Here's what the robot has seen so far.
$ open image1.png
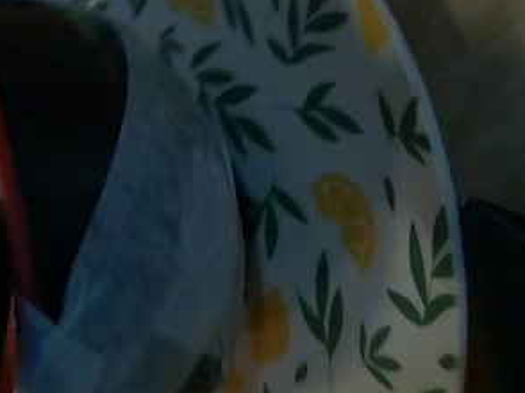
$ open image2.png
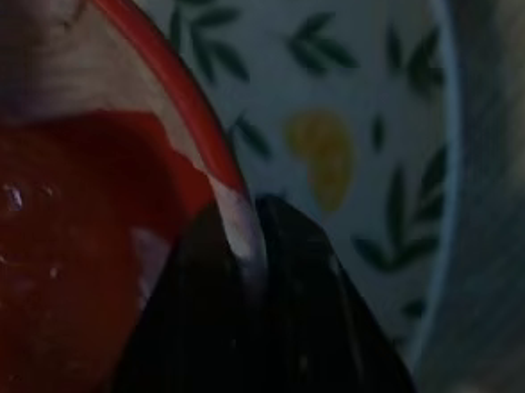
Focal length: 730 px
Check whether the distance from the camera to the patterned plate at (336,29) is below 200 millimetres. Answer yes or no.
Yes

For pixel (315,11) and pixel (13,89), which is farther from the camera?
Pixel (315,11)

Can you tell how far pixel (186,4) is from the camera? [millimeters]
~183 millimetres

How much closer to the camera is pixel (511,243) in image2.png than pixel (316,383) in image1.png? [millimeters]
27 millimetres

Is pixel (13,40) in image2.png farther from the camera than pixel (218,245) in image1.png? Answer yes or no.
No

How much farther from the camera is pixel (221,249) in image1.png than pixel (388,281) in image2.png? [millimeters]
21 millimetres

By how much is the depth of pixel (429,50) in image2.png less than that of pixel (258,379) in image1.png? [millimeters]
42 millimetres

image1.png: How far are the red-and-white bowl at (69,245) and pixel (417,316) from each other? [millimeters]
~60 millimetres

